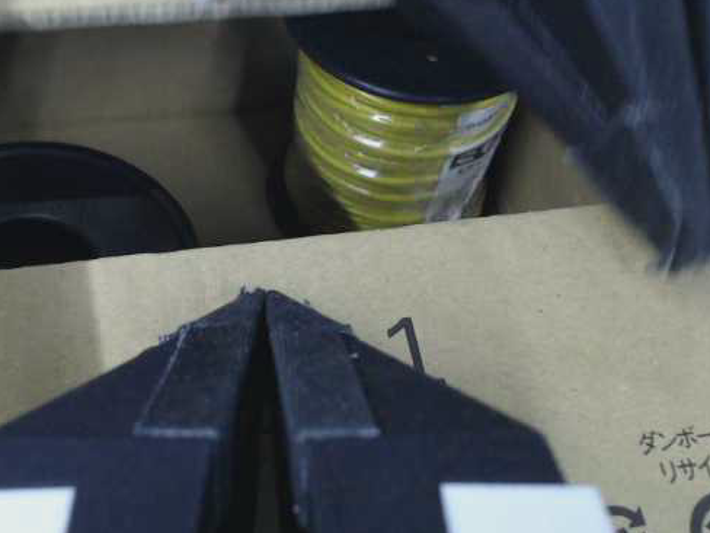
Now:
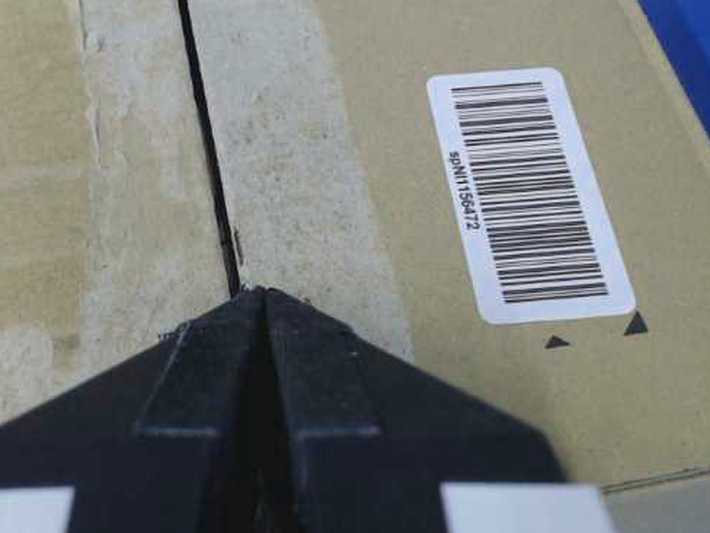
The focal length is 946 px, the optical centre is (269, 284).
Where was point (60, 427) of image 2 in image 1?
on the gripper
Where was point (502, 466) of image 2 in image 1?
on the gripper
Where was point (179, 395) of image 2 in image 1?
on the gripper
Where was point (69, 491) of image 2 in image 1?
on the gripper
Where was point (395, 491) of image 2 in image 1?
on the gripper
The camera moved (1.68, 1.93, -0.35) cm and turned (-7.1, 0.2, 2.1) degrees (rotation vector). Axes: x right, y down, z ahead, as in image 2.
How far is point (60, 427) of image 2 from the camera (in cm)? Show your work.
In image 1: it moves with the camera, so can't triangulate
Depth by eye: about 10.1 cm
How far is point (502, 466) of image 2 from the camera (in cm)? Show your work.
In image 1: it moves with the camera, so can't triangulate
Depth by eye: about 8.7 cm
